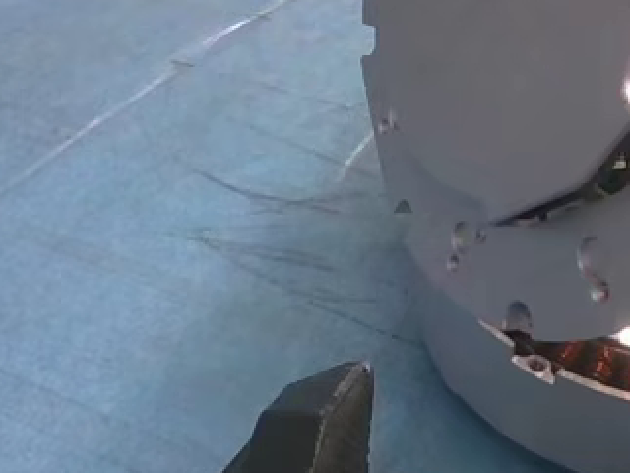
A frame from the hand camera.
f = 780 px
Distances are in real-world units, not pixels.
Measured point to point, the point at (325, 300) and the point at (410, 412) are 4 centimetres apart.
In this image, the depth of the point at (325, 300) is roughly 17 centimetres.
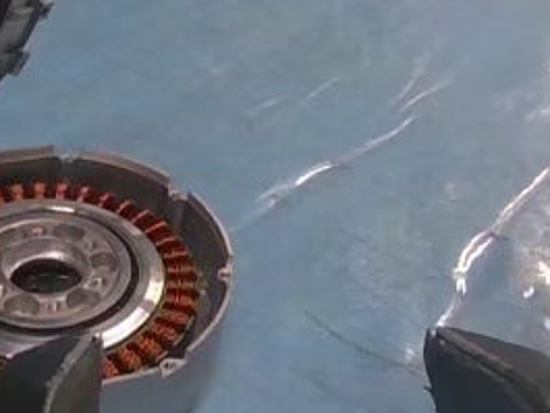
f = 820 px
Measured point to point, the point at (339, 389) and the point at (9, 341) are 9 centimetres apart.
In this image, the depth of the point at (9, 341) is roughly 18 centimetres.
